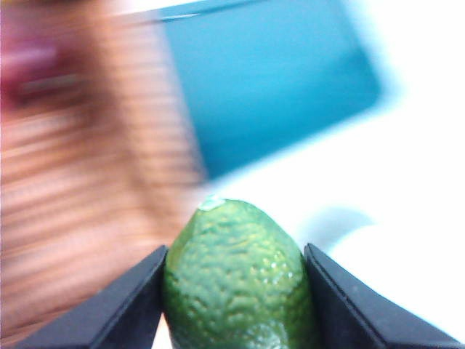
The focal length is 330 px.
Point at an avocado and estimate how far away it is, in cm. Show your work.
Position in the image: (238, 281)
Opposite edges: (163, 273), (306, 273)
Size in the image = 306 − 163 = 143 px
Physical size ≈ 4.5 cm
Distance = focal length × physical size ÷ size in the image = 330 × 4.5 ÷ 143 = 10.4 cm
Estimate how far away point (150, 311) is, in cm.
9.9
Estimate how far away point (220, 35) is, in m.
0.30
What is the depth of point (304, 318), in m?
0.10
